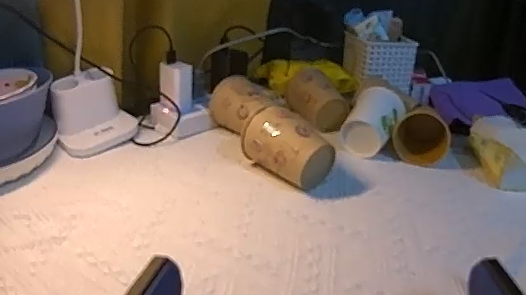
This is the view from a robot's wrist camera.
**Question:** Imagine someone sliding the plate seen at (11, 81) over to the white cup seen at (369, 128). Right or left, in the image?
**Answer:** right

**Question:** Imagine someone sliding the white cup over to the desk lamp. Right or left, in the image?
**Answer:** left

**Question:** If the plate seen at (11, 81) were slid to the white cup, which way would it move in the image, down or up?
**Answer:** down

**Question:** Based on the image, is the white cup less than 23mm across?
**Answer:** No

